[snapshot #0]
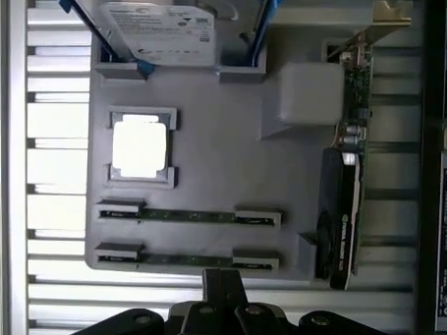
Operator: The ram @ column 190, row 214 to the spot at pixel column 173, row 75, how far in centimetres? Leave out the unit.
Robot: 11.6
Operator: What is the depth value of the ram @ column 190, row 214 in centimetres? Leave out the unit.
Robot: 31.9
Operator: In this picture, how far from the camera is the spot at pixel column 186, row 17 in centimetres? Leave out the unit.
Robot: 21.2
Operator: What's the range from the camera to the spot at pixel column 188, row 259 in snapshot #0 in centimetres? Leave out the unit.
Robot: 31.9
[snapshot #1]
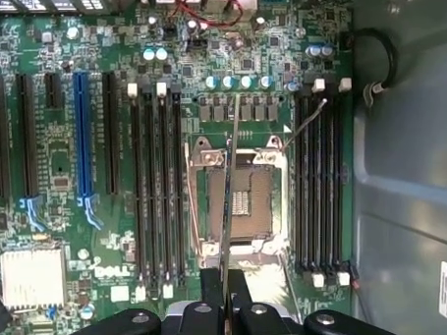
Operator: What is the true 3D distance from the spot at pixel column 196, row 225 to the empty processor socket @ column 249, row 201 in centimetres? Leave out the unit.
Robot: 4.5
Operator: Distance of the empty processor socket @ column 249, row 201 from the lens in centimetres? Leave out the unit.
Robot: 30.3
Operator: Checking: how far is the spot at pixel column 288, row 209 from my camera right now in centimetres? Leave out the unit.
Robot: 31.0
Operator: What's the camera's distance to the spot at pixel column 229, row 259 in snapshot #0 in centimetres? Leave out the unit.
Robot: 31.7
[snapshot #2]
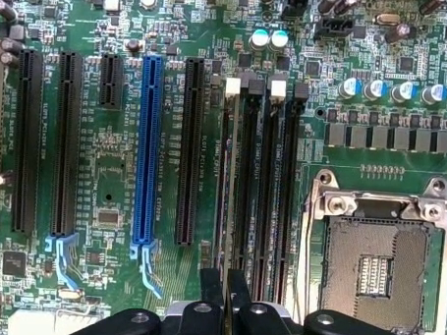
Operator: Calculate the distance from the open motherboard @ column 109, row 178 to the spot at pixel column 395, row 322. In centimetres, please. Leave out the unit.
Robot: 16.1
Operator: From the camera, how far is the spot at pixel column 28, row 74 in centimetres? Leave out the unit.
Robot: 17.8
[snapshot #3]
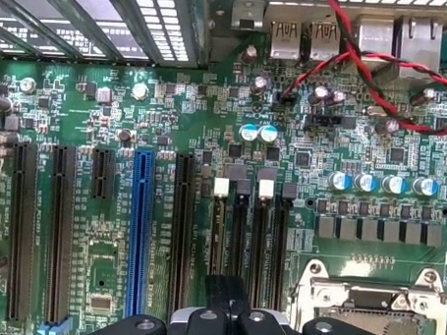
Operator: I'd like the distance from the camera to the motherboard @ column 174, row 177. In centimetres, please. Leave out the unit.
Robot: 19.4
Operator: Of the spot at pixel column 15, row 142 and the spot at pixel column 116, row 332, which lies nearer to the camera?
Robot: spot at pixel column 116, row 332
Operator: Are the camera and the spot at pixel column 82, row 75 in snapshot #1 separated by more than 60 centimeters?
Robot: no
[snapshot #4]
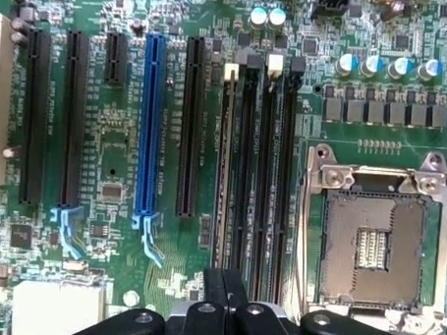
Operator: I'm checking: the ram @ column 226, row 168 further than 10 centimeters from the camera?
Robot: yes
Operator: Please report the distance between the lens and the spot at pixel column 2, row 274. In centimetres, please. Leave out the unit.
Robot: 19.4
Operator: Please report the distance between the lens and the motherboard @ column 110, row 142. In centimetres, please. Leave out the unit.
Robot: 19.9
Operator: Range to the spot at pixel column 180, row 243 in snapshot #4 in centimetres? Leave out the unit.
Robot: 20.0
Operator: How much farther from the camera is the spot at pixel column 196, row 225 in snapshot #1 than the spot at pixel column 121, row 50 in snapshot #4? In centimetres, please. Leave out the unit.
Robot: 10.5
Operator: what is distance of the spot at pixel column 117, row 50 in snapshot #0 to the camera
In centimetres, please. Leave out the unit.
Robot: 27.2
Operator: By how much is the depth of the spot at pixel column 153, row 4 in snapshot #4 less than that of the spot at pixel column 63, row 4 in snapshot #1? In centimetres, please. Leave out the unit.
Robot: 5.6
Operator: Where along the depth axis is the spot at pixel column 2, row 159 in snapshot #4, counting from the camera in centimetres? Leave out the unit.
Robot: 19.1
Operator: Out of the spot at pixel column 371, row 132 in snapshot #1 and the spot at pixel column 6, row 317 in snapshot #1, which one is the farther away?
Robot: spot at pixel column 371, row 132 in snapshot #1
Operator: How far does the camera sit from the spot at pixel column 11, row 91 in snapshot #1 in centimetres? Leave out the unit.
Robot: 27.1
